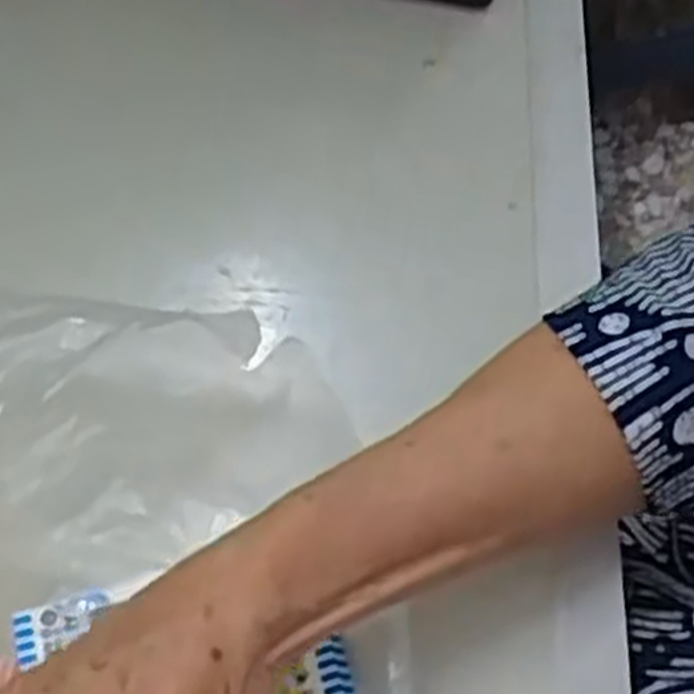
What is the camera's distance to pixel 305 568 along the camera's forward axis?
0.302m

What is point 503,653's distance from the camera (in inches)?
14.79

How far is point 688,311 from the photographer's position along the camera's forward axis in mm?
328

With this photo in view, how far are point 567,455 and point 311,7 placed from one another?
26.7 cm

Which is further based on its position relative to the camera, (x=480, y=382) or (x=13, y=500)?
(x=13, y=500)

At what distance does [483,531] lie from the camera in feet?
1.068

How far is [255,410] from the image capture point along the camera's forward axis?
40.8 cm

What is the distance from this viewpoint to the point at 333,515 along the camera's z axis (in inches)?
11.99

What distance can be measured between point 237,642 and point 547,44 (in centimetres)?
29.5

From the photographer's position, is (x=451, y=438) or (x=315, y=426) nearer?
(x=451, y=438)

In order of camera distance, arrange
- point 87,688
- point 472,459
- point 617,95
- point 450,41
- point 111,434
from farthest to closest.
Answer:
point 617,95 > point 450,41 > point 111,434 > point 472,459 > point 87,688

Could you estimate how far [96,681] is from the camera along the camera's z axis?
0.274 metres

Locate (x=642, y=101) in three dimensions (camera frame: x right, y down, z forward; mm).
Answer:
(337, -279, 1184)

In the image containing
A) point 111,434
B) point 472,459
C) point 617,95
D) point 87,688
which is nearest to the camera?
point 87,688

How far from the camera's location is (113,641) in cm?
28.0

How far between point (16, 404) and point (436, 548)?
0.137 meters

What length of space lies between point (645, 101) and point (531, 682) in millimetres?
942

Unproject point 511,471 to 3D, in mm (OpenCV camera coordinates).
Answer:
(49, 37, 320)

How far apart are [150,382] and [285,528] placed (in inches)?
4.80

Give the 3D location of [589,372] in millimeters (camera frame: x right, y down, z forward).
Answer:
(74, 8, 325)

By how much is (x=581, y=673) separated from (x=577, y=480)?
82 mm

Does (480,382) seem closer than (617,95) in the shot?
Yes

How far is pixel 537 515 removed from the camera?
0.329 meters
